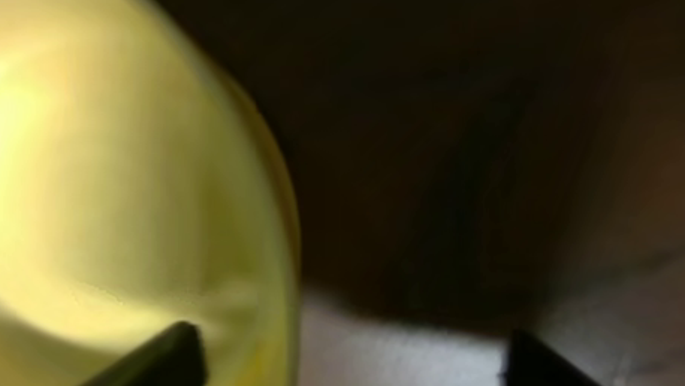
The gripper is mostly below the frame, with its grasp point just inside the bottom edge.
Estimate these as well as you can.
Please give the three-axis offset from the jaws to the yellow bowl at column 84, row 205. Travel 68 millimeters to the left, 16 millimeters up and 39 millimeters forward.
